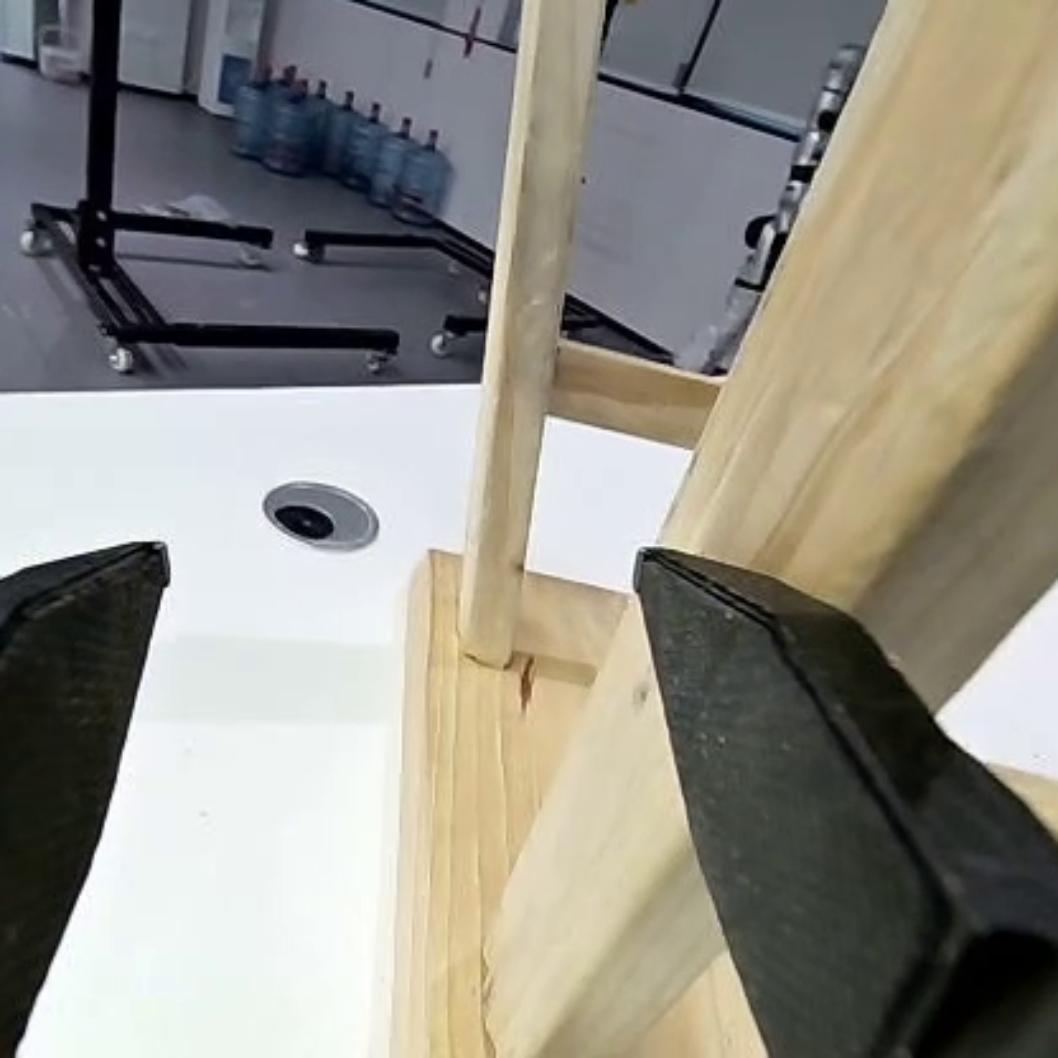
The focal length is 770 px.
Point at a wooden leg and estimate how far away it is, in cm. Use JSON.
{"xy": [502, 537], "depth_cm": 25.8}
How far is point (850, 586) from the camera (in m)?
0.085
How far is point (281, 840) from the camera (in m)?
0.230
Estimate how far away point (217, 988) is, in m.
0.193
